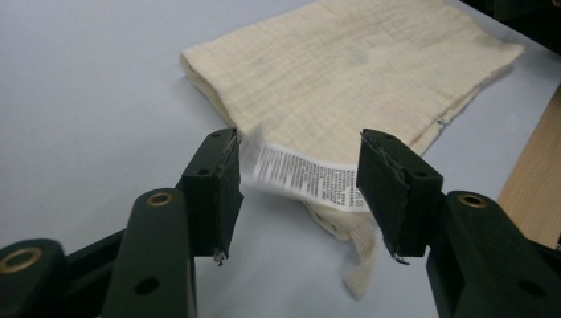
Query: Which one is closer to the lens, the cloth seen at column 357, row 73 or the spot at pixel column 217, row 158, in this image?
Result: The spot at pixel column 217, row 158 is closest.
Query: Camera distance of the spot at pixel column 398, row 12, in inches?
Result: It's roughly 11.8in from the lens.
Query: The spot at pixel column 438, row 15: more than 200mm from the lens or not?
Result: Yes.
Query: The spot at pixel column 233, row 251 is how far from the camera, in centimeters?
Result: Roughly 13.3cm.
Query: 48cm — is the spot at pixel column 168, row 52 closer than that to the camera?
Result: Yes.
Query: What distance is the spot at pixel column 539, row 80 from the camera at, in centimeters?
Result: Estimated at 28.3cm.
